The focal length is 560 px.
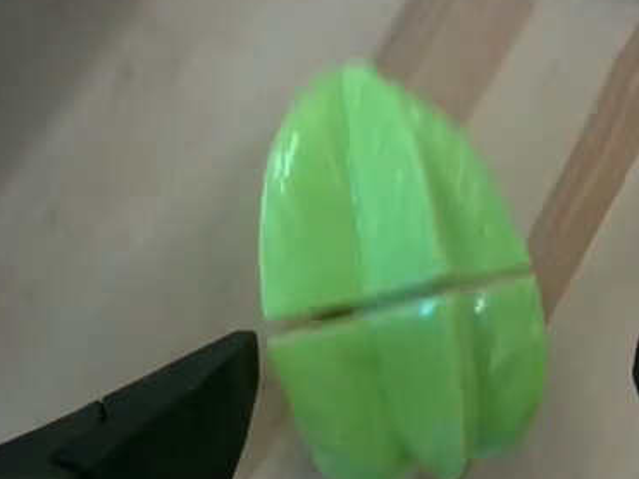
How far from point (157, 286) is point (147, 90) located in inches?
1.58

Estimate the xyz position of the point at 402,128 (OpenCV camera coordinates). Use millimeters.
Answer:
(15, -19, 97)

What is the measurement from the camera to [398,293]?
94 mm

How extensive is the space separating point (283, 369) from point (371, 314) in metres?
0.018

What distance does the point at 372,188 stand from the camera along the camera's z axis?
9.7 centimetres

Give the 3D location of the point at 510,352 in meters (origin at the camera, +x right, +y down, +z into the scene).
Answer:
(0.034, 0.020, 0.095)

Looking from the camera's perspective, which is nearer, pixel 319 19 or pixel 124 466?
pixel 124 466

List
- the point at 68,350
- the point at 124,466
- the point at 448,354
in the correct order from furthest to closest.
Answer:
1. the point at 68,350
2. the point at 448,354
3. the point at 124,466

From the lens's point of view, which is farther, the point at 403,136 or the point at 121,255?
the point at 121,255

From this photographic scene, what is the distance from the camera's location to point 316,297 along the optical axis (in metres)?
0.098

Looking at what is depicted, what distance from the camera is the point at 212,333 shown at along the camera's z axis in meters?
0.119

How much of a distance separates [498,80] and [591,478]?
3.98 inches

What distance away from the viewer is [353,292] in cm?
9.7

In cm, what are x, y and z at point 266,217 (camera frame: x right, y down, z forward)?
(-0.9, -0.4, 10.2)

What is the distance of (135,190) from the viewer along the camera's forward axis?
4.71 inches

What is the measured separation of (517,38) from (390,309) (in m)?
0.083

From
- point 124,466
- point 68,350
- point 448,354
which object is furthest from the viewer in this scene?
point 68,350

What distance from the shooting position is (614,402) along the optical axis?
0.129m

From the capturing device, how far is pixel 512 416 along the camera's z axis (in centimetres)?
9.6

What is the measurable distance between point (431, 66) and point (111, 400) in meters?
0.098

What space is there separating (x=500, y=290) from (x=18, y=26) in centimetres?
10.6

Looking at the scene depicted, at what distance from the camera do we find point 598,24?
5.46 inches
